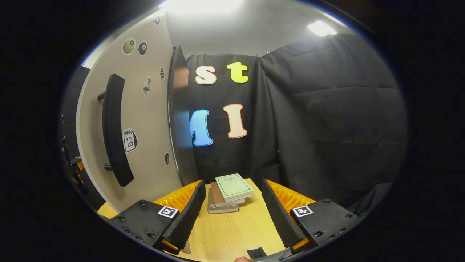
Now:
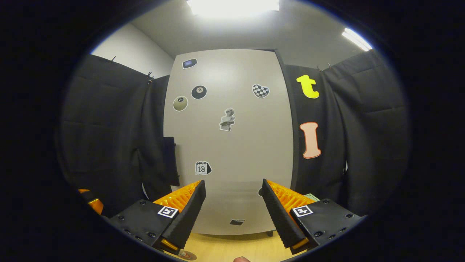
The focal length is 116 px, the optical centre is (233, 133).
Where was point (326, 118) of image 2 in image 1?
[254, 100]
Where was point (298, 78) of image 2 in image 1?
[229, 65]
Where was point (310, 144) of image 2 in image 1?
[235, 124]
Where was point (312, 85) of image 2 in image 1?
[243, 70]
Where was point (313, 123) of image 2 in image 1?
[237, 105]
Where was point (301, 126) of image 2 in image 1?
[224, 108]
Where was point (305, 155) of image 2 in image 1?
[229, 135]
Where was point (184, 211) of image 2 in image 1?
on the gripper
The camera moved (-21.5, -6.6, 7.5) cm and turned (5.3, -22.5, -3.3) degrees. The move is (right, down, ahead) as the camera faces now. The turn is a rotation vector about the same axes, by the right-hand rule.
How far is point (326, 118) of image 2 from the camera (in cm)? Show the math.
Same point in image 1: (254, 100)
Lens distortion: too large to triangulate
Depth by eye ≈ 68.3 cm
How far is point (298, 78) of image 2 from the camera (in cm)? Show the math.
Same point in image 1: (229, 65)
Lens distortion: too large to triangulate
Depth by eye ≈ 75.5 cm
